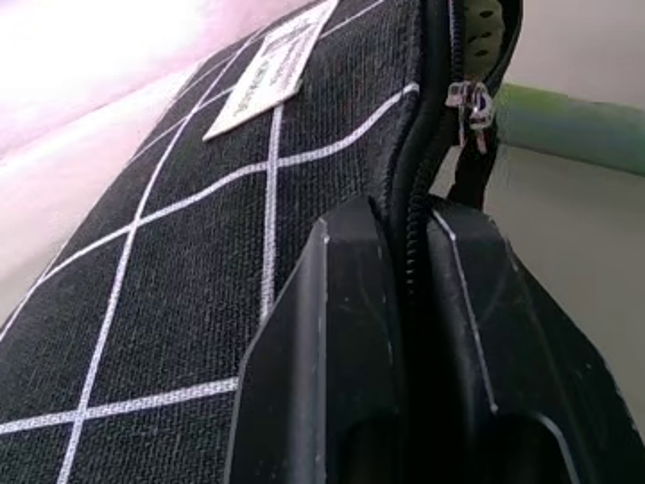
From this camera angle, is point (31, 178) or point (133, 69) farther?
point (133, 69)

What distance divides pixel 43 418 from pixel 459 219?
74 millimetres

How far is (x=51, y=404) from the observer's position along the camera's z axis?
11.6 cm

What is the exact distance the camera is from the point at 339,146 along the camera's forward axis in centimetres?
12.3

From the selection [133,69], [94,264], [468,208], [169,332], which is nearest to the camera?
[468,208]

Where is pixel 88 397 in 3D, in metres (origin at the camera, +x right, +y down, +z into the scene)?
(-0.037, 0.024, 0.113)

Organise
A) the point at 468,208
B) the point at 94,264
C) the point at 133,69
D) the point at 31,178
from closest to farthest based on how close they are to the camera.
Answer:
the point at 468,208
the point at 94,264
the point at 31,178
the point at 133,69

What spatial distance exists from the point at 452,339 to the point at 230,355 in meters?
0.046

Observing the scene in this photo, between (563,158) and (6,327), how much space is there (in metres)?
0.183

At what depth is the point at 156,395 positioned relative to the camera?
107 millimetres

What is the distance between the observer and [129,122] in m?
0.252

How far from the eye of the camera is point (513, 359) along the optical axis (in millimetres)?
65

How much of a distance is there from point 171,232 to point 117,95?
0.498 ft

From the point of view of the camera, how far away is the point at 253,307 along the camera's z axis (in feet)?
0.362

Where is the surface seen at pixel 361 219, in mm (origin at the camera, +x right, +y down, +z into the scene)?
(5, -3, 84)

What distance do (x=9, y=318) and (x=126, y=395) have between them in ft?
0.227

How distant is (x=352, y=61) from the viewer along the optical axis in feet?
0.461

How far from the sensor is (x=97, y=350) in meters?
0.121

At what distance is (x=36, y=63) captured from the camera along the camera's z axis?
11.63 inches

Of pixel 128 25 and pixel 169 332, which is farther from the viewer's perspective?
pixel 128 25

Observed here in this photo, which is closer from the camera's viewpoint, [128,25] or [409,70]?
[409,70]

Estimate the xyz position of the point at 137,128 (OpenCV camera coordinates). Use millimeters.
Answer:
(-65, -40, 248)

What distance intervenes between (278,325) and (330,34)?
0.103m
